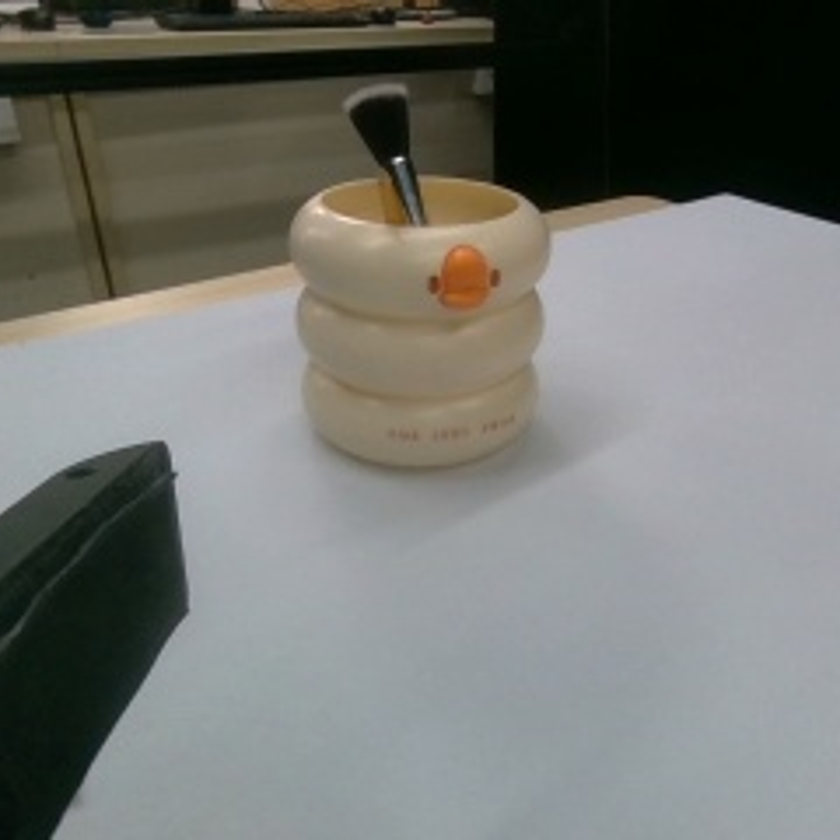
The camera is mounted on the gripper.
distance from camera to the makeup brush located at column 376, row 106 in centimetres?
31.0
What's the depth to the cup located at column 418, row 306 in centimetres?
26.8
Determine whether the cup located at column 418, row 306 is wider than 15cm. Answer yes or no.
No.
